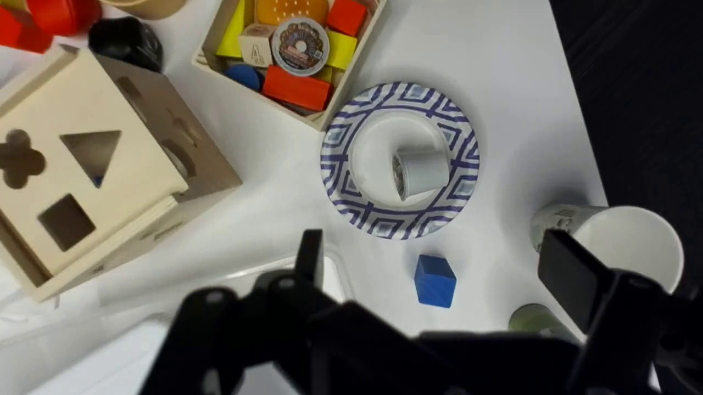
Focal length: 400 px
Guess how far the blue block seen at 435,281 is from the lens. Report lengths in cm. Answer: About 37.6 centimeters.
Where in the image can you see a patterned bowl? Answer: 400,219
